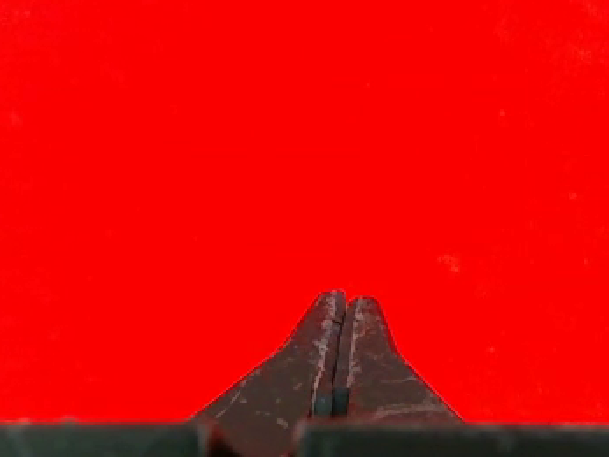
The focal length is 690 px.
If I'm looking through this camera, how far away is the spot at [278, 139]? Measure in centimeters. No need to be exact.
26 centimeters
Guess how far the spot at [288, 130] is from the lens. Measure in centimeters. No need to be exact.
26 centimeters
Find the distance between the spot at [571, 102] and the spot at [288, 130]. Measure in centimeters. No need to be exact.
11 centimeters
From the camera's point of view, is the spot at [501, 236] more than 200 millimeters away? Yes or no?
Yes
